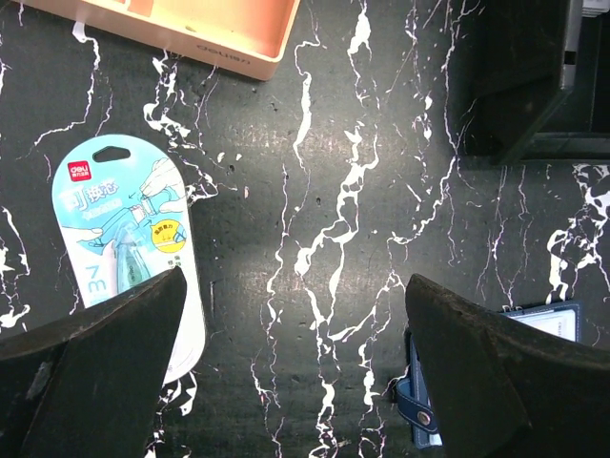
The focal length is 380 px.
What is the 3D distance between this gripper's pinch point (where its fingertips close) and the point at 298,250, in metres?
0.12

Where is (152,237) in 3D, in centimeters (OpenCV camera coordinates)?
(-9.5, 0.4, 24.4)

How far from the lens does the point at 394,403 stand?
0.30m

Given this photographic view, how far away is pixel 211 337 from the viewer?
26.4cm

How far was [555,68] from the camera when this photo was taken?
0.20 metres

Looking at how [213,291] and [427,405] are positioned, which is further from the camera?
[427,405]

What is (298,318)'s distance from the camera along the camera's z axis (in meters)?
0.27

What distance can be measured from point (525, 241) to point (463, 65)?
0.15m

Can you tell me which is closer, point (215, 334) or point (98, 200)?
point (98, 200)

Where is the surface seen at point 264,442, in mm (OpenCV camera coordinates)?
(-26, 160, 282)

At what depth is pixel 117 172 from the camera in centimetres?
23.5

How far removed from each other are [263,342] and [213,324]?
3.8 cm

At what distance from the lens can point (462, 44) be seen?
27.0 centimetres

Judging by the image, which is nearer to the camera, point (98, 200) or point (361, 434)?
point (98, 200)

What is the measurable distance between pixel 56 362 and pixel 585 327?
40.0 cm

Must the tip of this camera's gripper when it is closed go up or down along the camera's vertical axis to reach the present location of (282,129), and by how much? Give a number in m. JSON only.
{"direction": "up", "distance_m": 0.088}

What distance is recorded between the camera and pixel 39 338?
0.260ft

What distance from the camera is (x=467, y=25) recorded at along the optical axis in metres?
0.27

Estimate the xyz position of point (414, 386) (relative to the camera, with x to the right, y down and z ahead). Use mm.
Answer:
(92, 123, 294)

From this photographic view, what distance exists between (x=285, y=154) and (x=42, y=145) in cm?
15.1

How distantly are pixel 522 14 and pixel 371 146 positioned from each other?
12.1 centimetres

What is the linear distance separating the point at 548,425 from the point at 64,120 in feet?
0.88

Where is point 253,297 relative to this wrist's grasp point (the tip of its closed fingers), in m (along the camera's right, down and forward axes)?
(-0.030, 0.028, 0.116)

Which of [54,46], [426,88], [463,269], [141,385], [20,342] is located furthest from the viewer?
[463,269]

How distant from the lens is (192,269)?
0.827 feet

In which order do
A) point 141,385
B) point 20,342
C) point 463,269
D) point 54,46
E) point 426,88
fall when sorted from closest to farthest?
point 20,342 → point 141,385 → point 54,46 → point 426,88 → point 463,269

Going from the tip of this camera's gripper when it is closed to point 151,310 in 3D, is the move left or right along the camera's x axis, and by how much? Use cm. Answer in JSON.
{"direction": "left", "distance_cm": 4.4}
